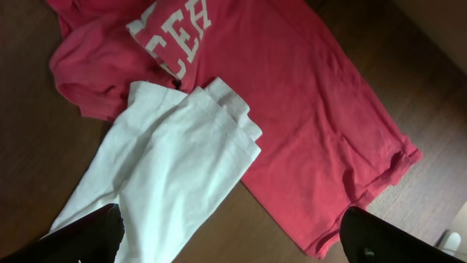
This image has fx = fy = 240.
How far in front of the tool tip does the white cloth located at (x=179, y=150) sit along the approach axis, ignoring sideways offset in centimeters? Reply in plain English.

Looks like 19.3 cm.

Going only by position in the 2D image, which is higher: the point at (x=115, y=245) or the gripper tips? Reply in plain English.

In the 2D image, the gripper tips appear higher than the point at (x=115, y=245).

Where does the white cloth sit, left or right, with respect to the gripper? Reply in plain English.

For the white cloth, it's left.

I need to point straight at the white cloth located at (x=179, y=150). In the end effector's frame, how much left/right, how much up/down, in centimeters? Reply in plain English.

The gripper should go 6.8 cm left and 7.8 cm down.

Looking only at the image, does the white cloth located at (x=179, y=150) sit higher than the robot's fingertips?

Yes.

